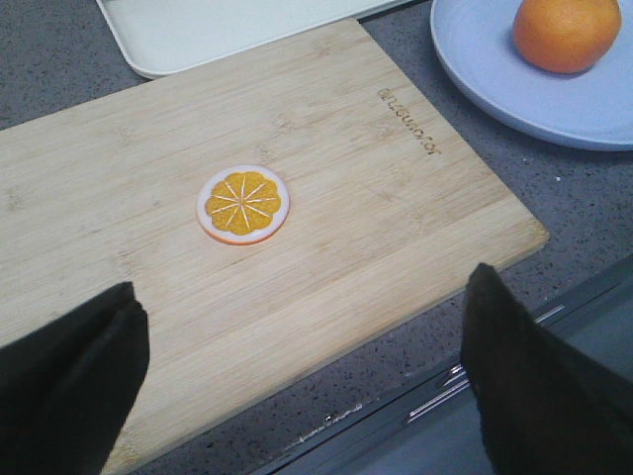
From where the picture was taken, the point at <488, 150> is about 35 cm away.
Of the two, the point at <562, 165> and the point at <380, 336>, the one nearest the camera is the point at <380, 336>.
Of the point at <359, 345> and the point at <322, 138>, nearest the camera position is the point at <359, 345>.
From where the picture was taken, the point at <203, 278> is about 28 cm away.
The point at <449, 336> lies at roughly 27 cm from the camera.
